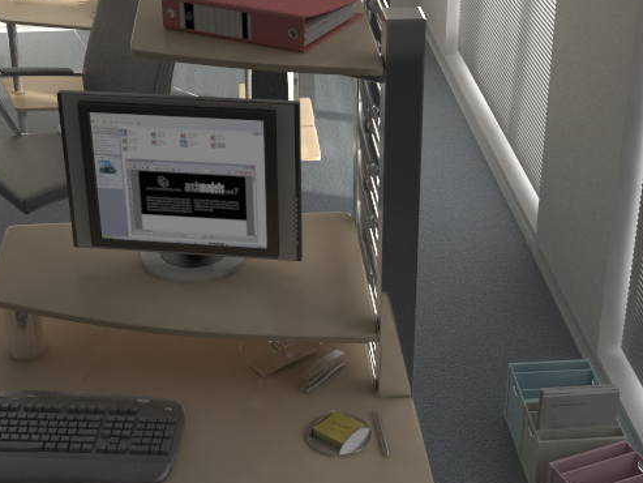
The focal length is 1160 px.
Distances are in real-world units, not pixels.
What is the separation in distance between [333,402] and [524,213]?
7.76 ft

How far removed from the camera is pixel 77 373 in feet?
8.35

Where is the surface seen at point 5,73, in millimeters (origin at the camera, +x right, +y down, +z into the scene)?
(-1103, -585, 4009)

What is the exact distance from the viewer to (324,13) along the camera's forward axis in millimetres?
2249

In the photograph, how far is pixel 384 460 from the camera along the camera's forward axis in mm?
2294

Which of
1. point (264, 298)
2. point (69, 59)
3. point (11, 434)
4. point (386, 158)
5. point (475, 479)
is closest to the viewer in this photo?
point (386, 158)

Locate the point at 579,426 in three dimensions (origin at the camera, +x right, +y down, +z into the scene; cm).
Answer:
(71, 51, 323)

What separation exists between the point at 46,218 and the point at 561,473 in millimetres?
2476

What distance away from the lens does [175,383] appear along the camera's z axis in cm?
251

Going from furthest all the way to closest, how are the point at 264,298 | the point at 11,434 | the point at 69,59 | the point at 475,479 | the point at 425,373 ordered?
the point at 69,59 > the point at 425,373 > the point at 475,479 > the point at 264,298 > the point at 11,434

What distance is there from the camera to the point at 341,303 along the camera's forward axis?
8.18 ft

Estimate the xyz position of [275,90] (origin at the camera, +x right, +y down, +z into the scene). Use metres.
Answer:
(-0.19, -0.63, 4.83)

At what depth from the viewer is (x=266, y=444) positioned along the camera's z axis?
2336 mm

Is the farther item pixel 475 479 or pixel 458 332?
pixel 458 332

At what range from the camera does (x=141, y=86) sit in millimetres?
3902

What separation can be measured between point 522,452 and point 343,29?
160cm

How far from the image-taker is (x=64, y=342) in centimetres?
265

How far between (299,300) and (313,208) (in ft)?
7.55

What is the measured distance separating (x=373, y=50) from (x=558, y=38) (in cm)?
201

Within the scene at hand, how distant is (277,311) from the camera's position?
247 centimetres

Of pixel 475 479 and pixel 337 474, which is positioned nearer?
pixel 337 474

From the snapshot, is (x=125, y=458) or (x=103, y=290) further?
(x=103, y=290)

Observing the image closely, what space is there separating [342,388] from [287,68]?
74 centimetres
